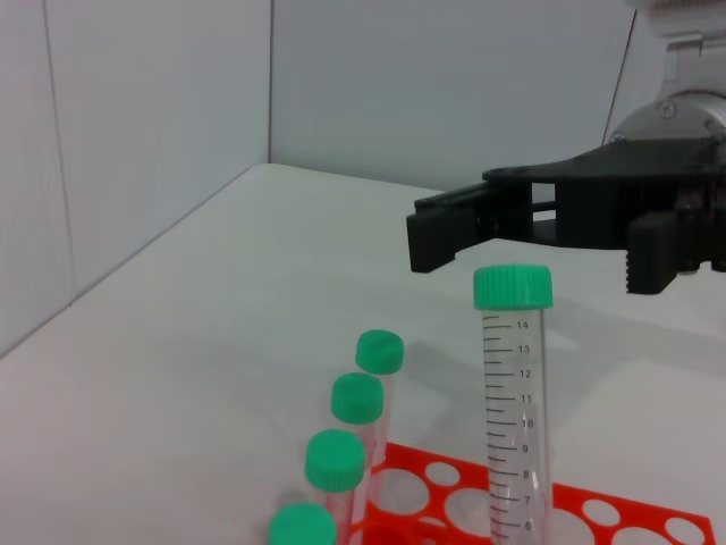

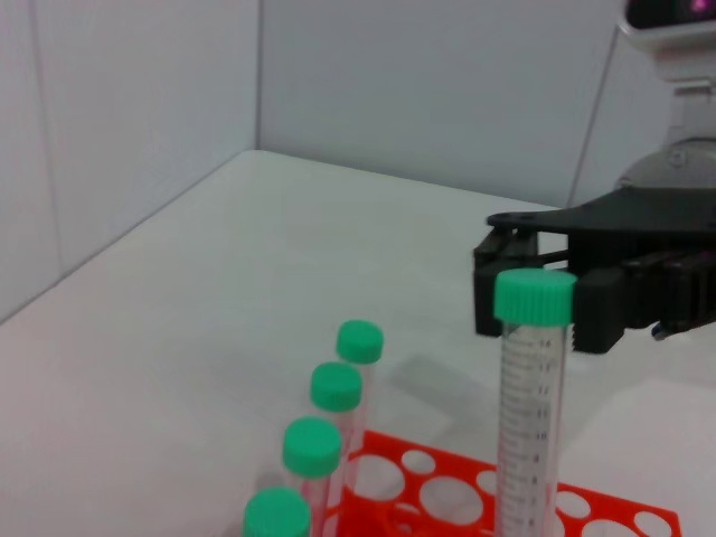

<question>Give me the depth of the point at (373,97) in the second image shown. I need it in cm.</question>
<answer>78.1 cm</answer>
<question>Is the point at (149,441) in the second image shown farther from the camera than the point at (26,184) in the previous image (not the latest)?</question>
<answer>no</answer>
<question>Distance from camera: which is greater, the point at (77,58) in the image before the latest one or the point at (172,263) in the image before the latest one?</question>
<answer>the point at (172,263) in the image before the latest one</answer>
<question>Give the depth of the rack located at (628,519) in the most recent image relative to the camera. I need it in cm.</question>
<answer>31.3 cm</answer>
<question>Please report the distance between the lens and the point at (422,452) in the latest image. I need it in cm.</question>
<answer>33.3 cm</answer>
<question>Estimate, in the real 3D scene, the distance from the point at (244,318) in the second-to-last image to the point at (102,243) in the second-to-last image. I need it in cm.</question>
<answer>13.0 cm</answer>
